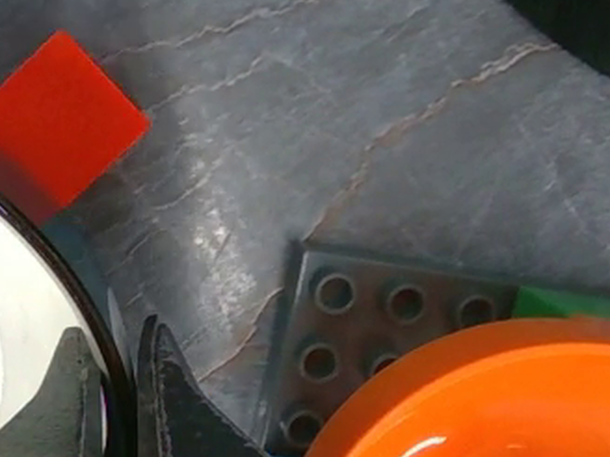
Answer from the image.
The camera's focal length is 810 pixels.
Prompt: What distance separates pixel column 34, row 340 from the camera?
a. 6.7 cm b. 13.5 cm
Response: b

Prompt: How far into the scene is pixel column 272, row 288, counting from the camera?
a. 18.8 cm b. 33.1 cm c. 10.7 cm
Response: a

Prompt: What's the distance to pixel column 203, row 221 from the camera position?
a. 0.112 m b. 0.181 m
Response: b

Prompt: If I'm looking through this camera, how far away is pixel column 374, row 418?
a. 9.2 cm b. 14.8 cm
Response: b

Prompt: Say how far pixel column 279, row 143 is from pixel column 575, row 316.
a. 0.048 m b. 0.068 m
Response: b

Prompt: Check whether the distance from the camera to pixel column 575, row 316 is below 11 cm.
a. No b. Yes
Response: a

